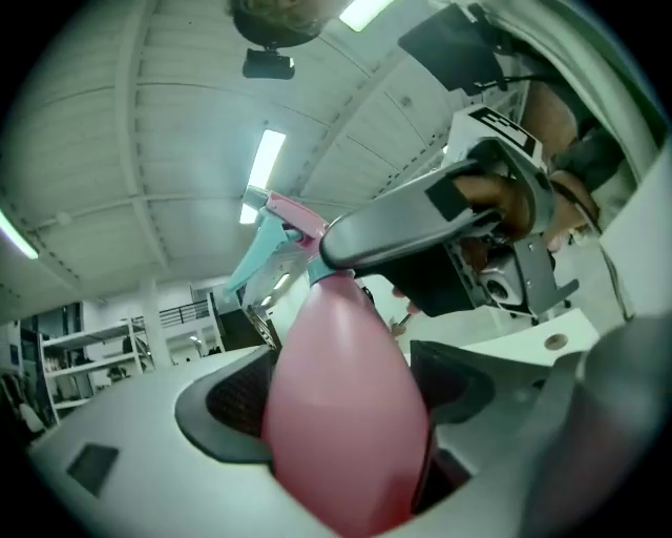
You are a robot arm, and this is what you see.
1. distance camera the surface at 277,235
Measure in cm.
15.2 centimeters
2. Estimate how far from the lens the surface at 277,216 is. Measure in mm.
155 millimeters
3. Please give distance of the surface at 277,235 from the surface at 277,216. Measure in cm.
2.1 centimeters
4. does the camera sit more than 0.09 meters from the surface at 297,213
yes
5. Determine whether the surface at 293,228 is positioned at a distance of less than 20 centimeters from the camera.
yes
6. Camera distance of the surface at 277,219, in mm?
155 millimeters
